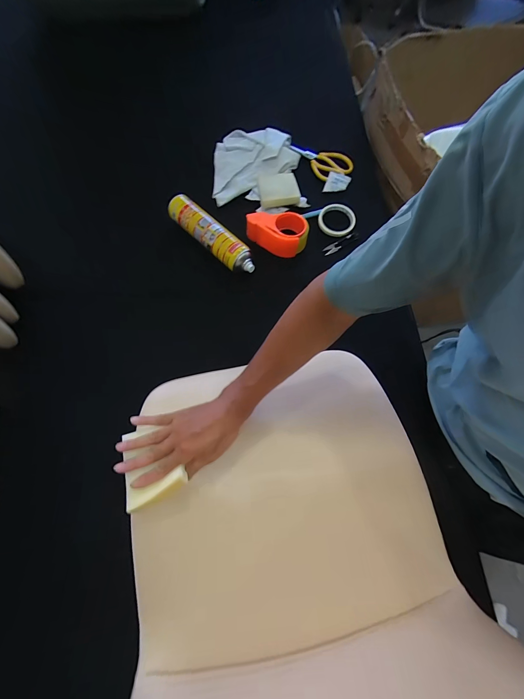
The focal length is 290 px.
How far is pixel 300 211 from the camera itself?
0.753 m

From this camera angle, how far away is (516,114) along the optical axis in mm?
186

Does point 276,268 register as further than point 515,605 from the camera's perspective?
No

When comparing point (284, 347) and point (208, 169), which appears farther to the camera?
point (208, 169)

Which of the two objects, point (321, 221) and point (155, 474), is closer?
point (155, 474)

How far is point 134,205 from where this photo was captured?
2.676ft

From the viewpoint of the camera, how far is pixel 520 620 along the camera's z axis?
1194 millimetres

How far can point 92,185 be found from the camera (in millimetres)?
729

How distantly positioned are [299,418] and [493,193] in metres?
0.388

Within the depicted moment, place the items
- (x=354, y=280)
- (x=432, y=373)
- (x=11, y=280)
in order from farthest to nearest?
1. (x=11, y=280)
2. (x=432, y=373)
3. (x=354, y=280)

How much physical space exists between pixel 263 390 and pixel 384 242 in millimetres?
254

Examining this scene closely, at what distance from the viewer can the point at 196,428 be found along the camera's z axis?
429 mm

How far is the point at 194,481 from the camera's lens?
1.480 feet

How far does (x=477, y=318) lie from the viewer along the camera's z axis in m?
0.294

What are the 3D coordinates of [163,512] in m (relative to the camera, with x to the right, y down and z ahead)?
(-0.149, 0.246, 0.433)

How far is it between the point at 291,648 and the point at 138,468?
32.9 centimetres

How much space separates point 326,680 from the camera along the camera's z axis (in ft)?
1.203

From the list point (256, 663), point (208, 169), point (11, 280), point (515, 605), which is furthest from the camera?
point (515, 605)

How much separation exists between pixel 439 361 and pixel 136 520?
0.553 m

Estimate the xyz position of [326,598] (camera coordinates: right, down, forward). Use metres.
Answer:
(0.096, 0.370, 0.427)

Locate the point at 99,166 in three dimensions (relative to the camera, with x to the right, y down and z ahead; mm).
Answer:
(-383, -432, 677)

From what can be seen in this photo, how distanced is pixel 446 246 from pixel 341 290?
4.68 inches

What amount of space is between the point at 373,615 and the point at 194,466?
13.18 inches
